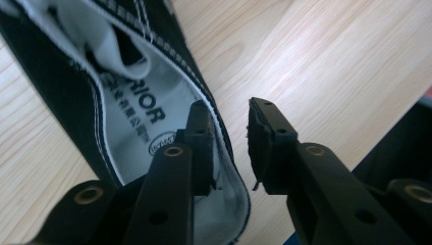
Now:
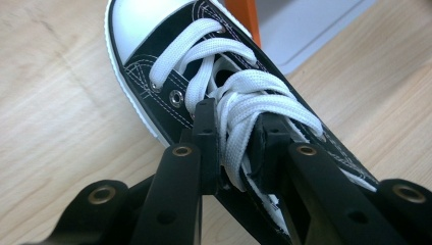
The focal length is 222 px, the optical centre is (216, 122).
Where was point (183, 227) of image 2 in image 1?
on the gripper
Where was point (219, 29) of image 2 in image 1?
out of view
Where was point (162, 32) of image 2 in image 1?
out of view
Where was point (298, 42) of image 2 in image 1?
out of view
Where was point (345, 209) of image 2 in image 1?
on the gripper
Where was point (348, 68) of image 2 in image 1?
out of view
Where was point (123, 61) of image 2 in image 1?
out of view
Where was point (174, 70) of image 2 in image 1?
out of view
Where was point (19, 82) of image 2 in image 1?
out of view
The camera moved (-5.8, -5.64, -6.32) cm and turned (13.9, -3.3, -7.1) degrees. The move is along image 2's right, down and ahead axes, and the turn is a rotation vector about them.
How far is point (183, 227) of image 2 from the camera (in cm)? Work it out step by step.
In image 1: it moves with the camera, so can't triangulate
Depth by eye ≈ 5.1 cm
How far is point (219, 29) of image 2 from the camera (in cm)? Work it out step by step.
In image 1: out of view, so can't triangulate
Depth by eye ≈ 12.2 cm
